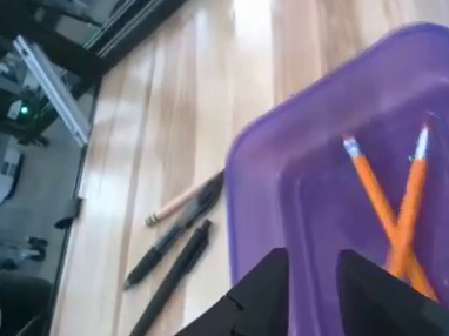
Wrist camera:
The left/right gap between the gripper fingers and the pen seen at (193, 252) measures 7.2 centimetres left.
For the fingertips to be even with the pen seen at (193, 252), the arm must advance 15.5 centimetres.
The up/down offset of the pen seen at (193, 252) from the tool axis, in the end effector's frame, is 8.2 centimetres down.
